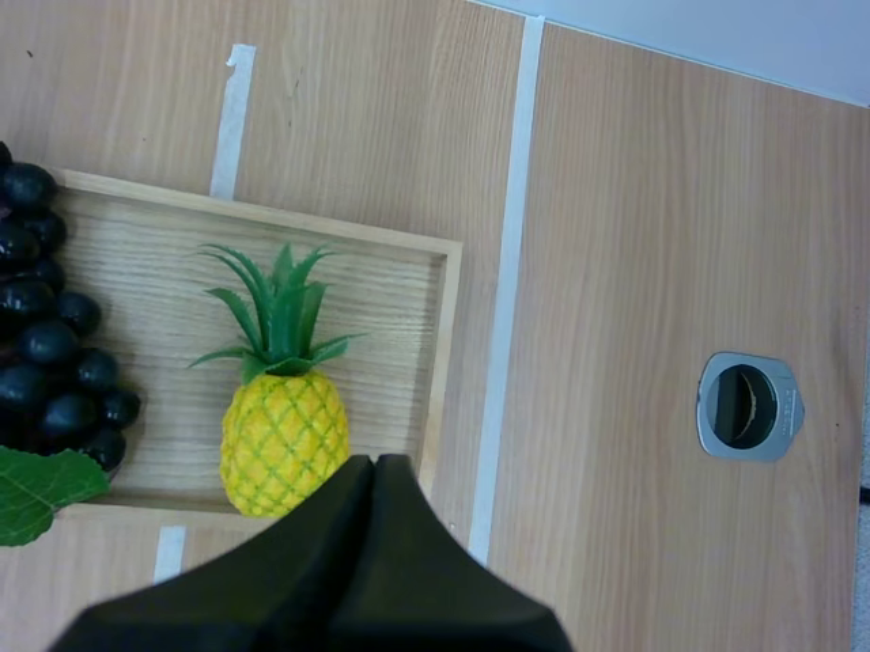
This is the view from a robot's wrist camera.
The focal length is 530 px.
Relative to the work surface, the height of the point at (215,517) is 2.4 cm.
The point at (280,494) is 6.3 cm above the work surface.
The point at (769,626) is 0.0 cm above the work surface.
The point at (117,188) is 2.4 cm above the work surface.
